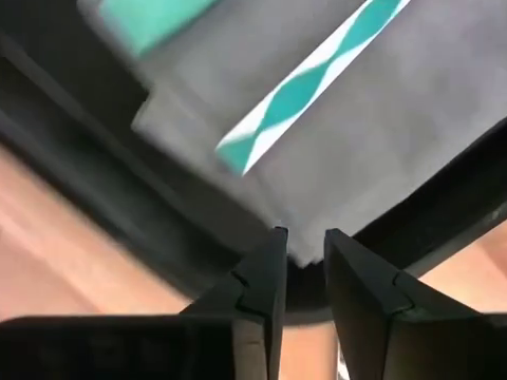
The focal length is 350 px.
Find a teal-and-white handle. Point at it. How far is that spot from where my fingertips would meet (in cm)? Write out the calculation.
Where the fingertips would meet: at (310, 247), depth ≈ 10.9 cm
Teal-and-white handle: at (313, 84), depth ≈ 11.7 cm
Forward = object depth − fingertip depth = 11.7 − 10.9 = 0.8 cm
Right of the fingertips ≈ 0.2 cm
Down from the fingertips ≈ -5.4 cm
Straight-line distance = √(forward² + right² + down²) = √(0.8² + 0.2² + (-5.4)²) = 5.5 cm
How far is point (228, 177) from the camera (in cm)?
13.5
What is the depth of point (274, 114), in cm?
11.9
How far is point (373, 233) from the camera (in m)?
0.150
